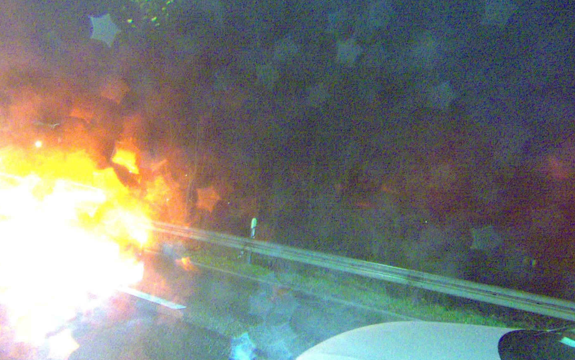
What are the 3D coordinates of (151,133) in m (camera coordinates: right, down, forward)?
(-5.77, -1.89, 17.36)

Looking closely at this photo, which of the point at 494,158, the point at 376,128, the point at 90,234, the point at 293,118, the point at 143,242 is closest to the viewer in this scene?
the point at 90,234

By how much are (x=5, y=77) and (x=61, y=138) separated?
17.3m

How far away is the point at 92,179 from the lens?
19527 millimetres

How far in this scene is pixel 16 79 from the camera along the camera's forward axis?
33721 millimetres

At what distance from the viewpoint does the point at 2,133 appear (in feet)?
113

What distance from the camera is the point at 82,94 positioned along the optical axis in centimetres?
3781

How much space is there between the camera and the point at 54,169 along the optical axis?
21.4 meters

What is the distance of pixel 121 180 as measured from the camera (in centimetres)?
1801

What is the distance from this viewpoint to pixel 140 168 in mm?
20749

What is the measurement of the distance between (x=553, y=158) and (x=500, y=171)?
36.2 feet

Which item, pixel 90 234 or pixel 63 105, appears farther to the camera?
pixel 63 105

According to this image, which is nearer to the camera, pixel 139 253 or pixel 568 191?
pixel 139 253

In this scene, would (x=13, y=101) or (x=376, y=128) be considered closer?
(x=376, y=128)

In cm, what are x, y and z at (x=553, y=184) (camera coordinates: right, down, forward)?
(882, 15, 1397)

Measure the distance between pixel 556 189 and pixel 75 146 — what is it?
21.9 metres

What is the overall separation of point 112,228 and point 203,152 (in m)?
13.6

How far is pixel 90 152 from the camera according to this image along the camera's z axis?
22.4m

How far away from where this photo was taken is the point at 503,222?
77.5 ft

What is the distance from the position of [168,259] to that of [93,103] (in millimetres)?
31524

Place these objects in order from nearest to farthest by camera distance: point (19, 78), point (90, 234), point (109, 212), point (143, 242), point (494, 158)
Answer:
point (90, 234) < point (109, 212) < point (143, 242) < point (494, 158) < point (19, 78)

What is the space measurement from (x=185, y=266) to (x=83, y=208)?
565cm

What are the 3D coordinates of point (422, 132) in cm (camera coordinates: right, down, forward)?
(433, -146, 1347)
